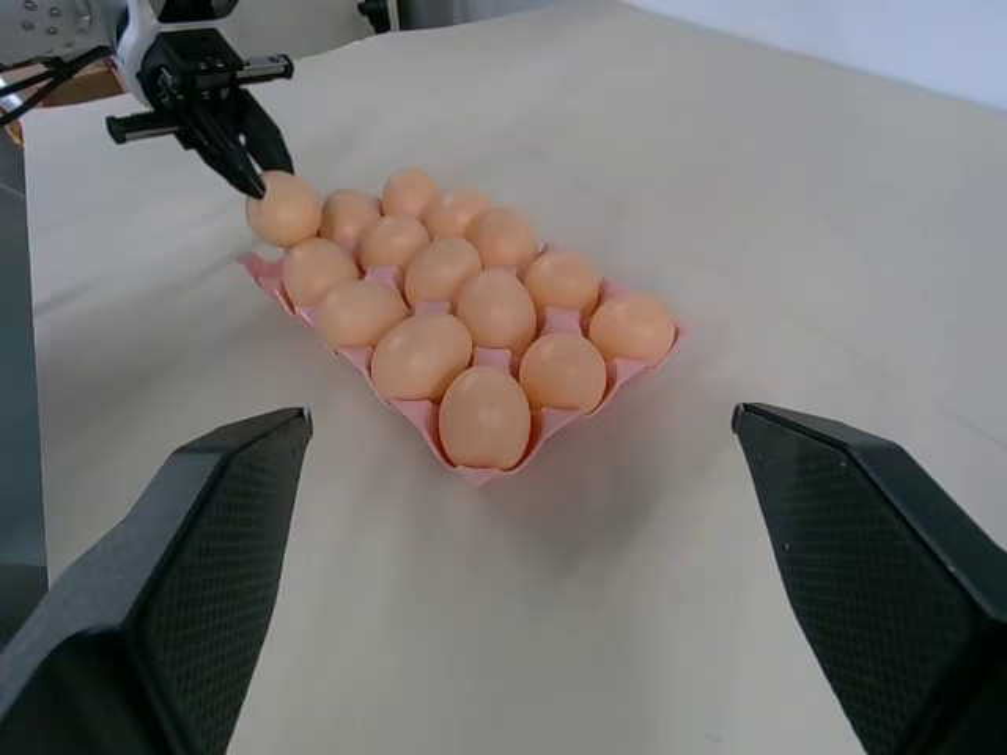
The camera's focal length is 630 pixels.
the front-row egg near <425, 353> breadth	0.044 m
